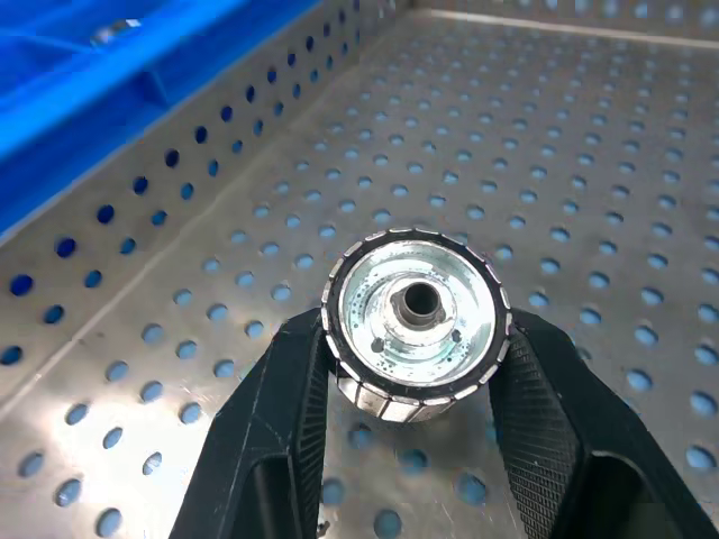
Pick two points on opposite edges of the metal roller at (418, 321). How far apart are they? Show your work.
Physical size ≈ 3.6 cm
Endpoints: (329, 344), (506, 300)
Size in the image = √((506 − 329)² + (344 − 300)²) = 182 px
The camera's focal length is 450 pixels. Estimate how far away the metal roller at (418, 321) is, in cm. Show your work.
Distance = focal length × physical size ÷ size in the image = 450 × 3.6 ÷ 182 = 8.9 cm
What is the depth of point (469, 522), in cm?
10.6
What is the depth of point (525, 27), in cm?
26.2
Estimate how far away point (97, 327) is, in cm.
14.8
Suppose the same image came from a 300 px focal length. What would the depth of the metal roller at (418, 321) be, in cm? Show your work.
Distance = focal length × physical size ÷ size in the image = 300 × 3.6 ÷ 182 = 5.9 cm
